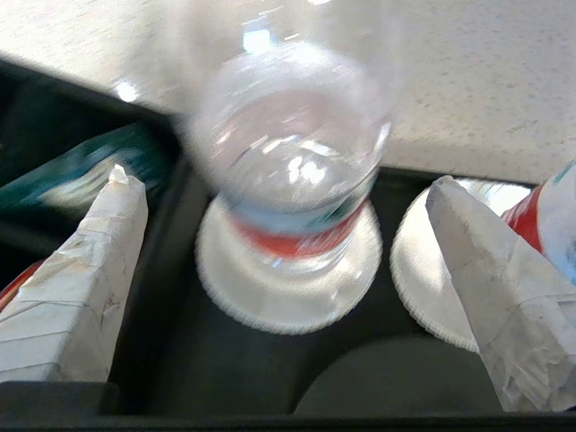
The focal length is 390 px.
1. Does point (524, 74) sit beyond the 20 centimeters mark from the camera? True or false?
true
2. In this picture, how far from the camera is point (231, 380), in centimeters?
17.7 centimeters
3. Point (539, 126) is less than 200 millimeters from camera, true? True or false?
false
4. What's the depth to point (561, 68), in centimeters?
26.4 centimeters
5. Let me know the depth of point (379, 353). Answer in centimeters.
17.6 centimeters
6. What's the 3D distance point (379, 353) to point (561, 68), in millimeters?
226 millimeters
